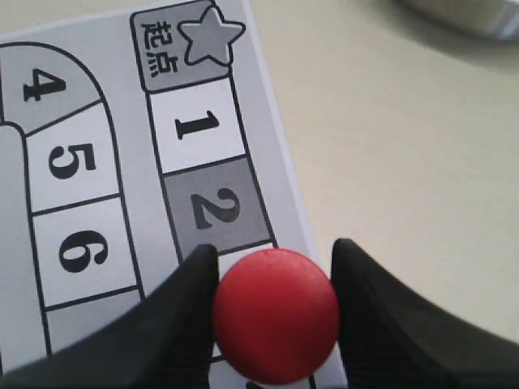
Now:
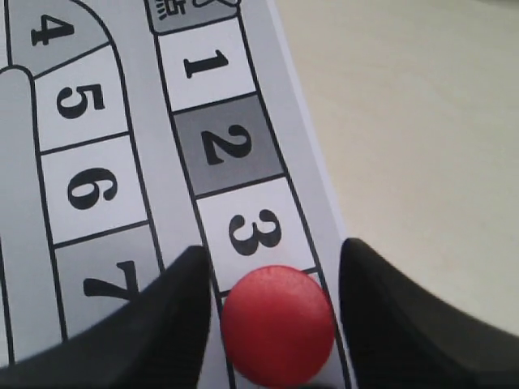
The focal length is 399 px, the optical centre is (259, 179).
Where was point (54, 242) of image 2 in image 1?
[46, 305]
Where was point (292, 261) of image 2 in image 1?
hidden
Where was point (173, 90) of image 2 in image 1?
[164, 151]
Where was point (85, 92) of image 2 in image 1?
[77, 152]
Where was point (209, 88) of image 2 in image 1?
[199, 150]
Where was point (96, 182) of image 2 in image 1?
[88, 245]
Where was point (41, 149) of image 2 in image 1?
[33, 210]
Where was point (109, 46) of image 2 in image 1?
[101, 104]
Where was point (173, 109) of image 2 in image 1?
[164, 170]
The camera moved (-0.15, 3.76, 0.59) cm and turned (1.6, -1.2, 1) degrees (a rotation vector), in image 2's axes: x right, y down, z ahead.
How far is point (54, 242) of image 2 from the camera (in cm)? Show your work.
Match in image 1: (46, 305)
Lens distortion: small
Without the rotation = (46, 305) rotated by (-1.6, 1.2, -1) degrees = (57, 320)
Shift in y = 320 - 242 = 78 px
Pixels from centre = 320 - 179 = 141 px
Depth = (focal length · move down - pixels from centre · move ahead) / shift = (399 · 3.76 - 141 · 0.59) / 78 = (1500.24 - 83.19) / 78 = 1417.05 / 78 = 18.2 cm
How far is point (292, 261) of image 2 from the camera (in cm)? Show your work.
Match in image 1: hidden, so can't triangulate
Estimated depth ≈ 17.6 cm
